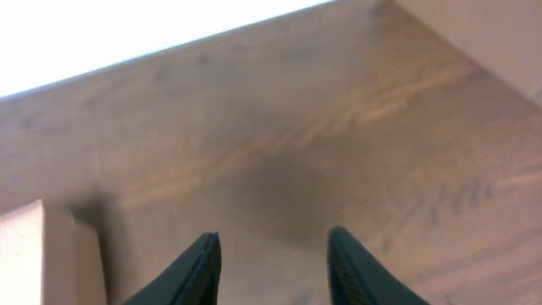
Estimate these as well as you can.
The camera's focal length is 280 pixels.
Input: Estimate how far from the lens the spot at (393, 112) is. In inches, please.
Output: 17.5 inches
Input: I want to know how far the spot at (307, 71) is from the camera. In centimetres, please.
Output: 51.3 centimetres
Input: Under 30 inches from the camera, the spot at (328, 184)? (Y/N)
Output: Y
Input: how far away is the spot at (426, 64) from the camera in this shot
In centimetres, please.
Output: 50.4 centimetres
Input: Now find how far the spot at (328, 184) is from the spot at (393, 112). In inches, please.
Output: 6.9 inches
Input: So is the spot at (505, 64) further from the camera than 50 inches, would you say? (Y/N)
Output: N
